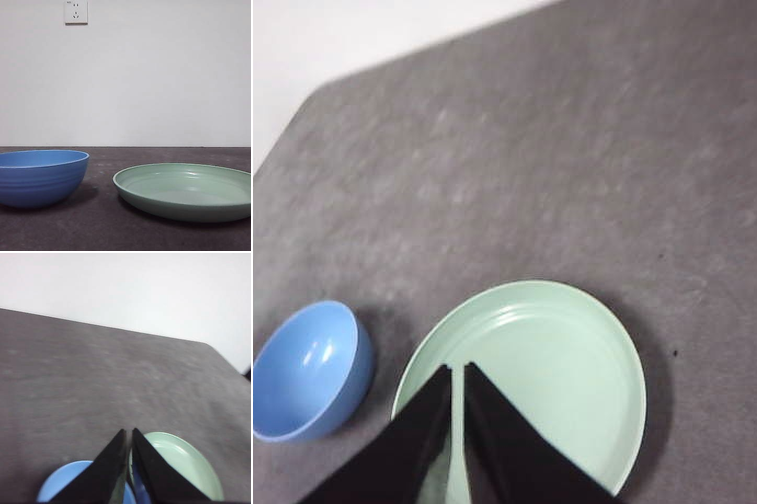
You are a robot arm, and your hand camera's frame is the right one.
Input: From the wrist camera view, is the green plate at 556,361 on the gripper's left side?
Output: No
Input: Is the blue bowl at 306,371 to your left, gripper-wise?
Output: Yes
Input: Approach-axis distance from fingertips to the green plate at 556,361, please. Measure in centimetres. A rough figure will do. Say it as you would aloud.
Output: Twenty-two centimetres
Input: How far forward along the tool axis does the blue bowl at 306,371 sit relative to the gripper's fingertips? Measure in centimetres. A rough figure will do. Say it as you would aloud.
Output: Thirty-three centimetres
